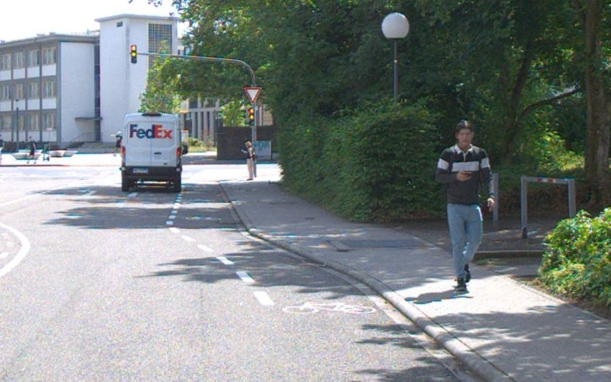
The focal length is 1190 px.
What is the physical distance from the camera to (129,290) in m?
12.7

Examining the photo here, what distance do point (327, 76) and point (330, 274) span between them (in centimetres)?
1495

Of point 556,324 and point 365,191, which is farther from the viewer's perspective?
point 365,191

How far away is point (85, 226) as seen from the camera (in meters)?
22.7

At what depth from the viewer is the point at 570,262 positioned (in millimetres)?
13007

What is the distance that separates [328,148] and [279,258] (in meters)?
11.6

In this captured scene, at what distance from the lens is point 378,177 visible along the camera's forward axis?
22.7 meters

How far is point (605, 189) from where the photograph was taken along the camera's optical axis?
2305cm

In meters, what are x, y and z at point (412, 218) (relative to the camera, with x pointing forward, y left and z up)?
(22.58, -2.00, -0.49)

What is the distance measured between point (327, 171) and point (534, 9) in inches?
249

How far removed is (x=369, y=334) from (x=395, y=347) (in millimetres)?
772

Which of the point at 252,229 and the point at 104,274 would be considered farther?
the point at 252,229

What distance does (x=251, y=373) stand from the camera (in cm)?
823

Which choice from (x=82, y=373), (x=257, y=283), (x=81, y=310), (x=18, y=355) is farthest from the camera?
(x=257, y=283)

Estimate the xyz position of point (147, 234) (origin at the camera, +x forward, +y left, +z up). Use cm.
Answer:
(2091, 279, -73)

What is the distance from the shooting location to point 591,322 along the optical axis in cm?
1013

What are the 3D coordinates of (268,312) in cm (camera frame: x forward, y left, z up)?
(1121, 35, -109)

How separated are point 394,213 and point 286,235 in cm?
356

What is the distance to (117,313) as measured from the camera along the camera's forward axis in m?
10.9

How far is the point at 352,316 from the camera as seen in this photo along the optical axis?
10.8m

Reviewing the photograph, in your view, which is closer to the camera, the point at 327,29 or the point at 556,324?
the point at 556,324

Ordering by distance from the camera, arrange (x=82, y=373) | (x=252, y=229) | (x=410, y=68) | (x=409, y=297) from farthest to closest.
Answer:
(x=410, y=68) > (x=252, y=229) > (x=409, y=297) > (x=82, y=373)

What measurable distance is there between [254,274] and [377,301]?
2.82 m
